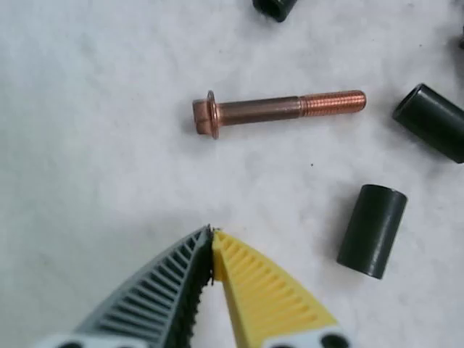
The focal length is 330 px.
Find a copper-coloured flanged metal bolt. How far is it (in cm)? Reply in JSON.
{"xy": [279, 110], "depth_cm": 13.8}
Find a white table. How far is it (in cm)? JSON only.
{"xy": [88, 145], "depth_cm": 15.0}
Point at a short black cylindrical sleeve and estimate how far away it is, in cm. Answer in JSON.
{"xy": [373, 229], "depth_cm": 12.5}
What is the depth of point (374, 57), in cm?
15.1
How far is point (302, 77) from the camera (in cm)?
15.0
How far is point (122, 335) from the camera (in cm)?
7.9
